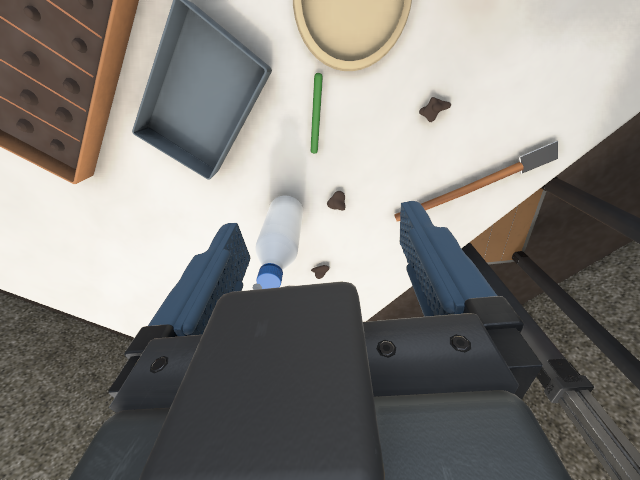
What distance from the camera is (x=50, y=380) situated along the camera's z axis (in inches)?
63.26

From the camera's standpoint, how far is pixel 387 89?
40.7cm

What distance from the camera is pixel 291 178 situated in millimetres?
491

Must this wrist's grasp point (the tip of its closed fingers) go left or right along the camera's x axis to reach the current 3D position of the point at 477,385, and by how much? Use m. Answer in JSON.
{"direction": "right", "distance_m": 0.033}

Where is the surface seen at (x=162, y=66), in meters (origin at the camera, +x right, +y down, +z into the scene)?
(-0.226, -0.249, 0.373)

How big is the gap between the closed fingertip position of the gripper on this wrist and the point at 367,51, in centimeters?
35.4

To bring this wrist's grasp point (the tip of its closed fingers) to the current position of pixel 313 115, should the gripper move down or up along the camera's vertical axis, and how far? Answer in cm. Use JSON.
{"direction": "up", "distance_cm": 19.6}

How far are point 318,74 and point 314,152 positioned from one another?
0.115 metres

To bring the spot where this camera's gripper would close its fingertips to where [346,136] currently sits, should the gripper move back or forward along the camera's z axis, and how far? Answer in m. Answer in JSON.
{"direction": "forward", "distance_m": 0.289}

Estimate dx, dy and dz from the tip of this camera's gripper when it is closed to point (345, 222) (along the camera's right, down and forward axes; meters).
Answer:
(0.053, -0.032, 0.385)

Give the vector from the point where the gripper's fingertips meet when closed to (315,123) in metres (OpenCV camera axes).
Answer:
(-0.007, -0.186, 0.267)

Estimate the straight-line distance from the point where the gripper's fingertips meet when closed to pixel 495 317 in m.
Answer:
0.100

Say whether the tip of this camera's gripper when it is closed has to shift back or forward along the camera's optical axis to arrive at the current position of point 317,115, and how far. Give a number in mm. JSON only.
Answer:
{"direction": "forward", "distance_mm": 260}

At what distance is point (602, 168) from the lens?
1230 millimetres

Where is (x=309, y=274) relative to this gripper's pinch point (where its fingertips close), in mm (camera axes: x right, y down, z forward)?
(-25, 88, 467)

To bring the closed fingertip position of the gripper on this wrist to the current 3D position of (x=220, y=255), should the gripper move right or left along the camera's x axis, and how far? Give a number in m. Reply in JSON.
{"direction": "left", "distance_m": 0.049}

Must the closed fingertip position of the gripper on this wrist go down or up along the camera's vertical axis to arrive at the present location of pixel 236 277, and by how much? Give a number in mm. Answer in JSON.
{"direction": "down", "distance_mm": 26}

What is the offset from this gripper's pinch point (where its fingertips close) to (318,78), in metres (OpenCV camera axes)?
(-0.002, -0.238, 0.232)
